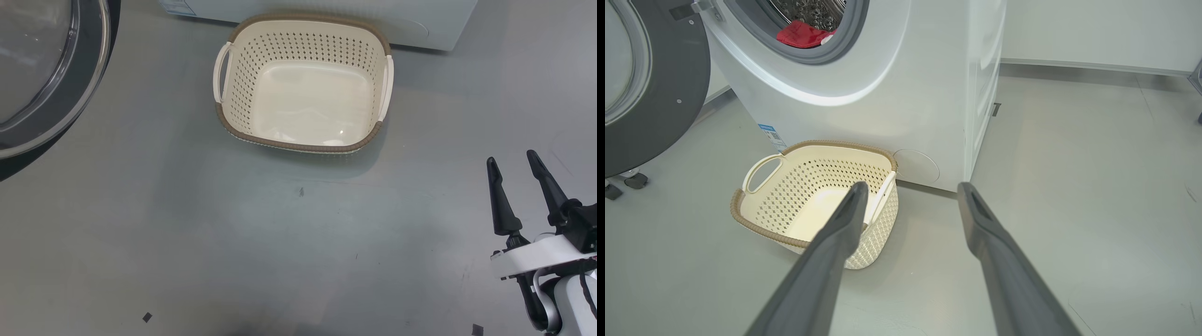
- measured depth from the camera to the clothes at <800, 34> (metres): 0.453
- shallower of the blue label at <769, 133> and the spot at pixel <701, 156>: blue label at <769, 133>
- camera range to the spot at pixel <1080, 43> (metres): 0.723
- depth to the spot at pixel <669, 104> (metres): 0.420
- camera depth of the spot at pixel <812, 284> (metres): 0.067
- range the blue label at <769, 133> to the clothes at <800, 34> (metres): 0.302
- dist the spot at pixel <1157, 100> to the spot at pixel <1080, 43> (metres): 0.311
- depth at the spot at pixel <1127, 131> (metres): 0.639
